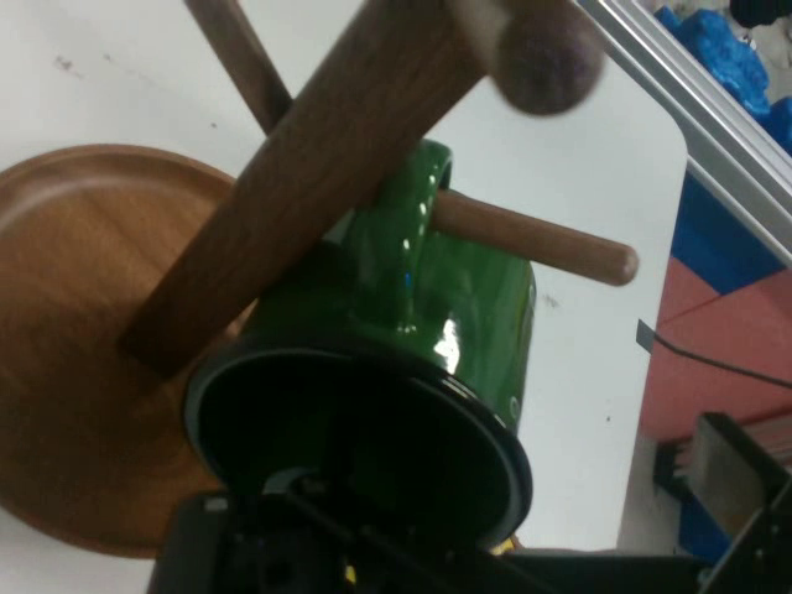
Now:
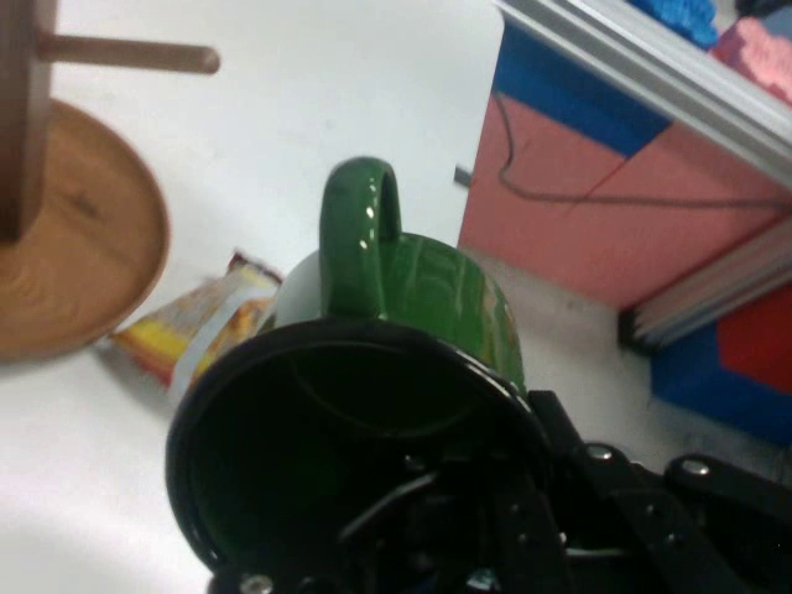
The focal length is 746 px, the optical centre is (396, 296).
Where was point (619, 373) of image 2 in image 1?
[650, 512]
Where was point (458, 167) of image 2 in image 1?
[640, 324]
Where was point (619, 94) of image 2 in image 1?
[734, 233]
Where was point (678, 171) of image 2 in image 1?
[770, 321]
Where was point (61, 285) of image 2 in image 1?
hidden
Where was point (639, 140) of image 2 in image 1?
[739, 282]
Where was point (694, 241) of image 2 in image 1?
[762, 393]
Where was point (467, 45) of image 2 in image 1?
[650, 174]
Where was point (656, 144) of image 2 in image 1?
[756, 290]
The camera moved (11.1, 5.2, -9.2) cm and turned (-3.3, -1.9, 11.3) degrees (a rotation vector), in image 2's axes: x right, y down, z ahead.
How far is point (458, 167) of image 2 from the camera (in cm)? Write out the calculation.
Match in image 1: (640, 324)
Lens distortion: small
Without the rotation = (640, 324) rotated by (3.3, 1.9, -11.3) degrees = (664, 230)
Disparity in x = 664 - 458 = 206 px
Pixels from centre = 664 - 396 = 268 px
Depth = (focal length × move right - pixels from centre × move ahead) / disparity = (746 × 11.1 - 268 × (-9.2)) / 206 = (8280.6 - (-2465.6)) / 206 = 10746.2 / 206 = 52.2 cm
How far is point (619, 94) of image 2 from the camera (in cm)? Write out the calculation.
Match in image 1: (734, 233)
Lens distortion: small
Without the rotation = (734, 233) rotated by (3.3, 1.9, -11.3) degrees = (744, 119)
Disparity in x = 744 - 619 = 125 px
Pixels from centre = 744 - 396 = 348 px
Depth = (focal length × move right - pixels from centre × move ahead) / disparity = (746 × 11.1 - 348 × (-9.2)) / 125 = (8280.6 - (-3201.6)) / 125 = 11482.2 / 125 = 91.9 cm
